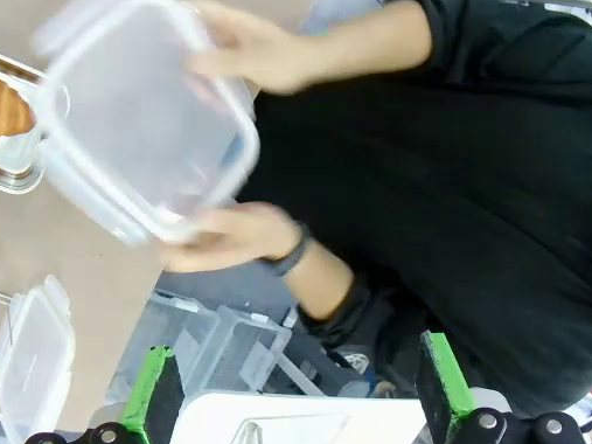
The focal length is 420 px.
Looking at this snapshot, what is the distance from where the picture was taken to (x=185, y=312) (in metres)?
1.666

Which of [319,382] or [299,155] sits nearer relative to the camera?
[299,155]

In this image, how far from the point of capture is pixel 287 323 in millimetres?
2102

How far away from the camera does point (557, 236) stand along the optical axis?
0.375 metres

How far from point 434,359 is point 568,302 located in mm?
342

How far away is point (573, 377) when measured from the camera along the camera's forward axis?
0.357m

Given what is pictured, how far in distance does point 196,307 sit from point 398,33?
1.360 metres

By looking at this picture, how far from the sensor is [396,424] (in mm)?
1269

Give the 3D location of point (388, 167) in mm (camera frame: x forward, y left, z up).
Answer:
(496, -109, 65)

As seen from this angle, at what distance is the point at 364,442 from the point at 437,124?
106.2 centimetres

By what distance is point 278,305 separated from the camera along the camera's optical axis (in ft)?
6.699

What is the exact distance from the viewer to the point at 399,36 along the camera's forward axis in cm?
42.4

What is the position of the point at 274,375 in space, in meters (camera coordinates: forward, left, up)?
(2.053, 0.105, -0.772)

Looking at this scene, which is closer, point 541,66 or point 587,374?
point 587,374

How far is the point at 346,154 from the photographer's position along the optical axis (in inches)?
21.14

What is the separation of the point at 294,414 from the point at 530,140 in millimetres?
775
